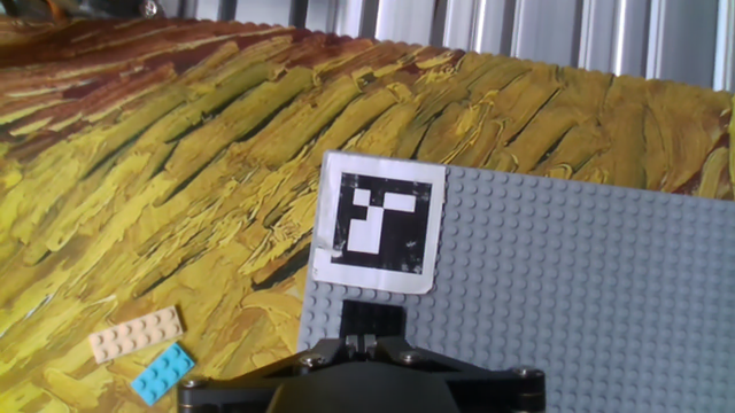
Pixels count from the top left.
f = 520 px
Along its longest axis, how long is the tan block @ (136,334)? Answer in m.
0.047 metres
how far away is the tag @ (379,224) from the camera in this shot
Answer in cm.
28.1 centimetres
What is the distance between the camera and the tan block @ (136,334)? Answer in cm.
27.7 centimetres
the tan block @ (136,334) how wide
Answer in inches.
0.6 inches
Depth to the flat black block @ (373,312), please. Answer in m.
0.277 metres
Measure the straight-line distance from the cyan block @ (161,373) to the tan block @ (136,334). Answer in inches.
1.0 inches
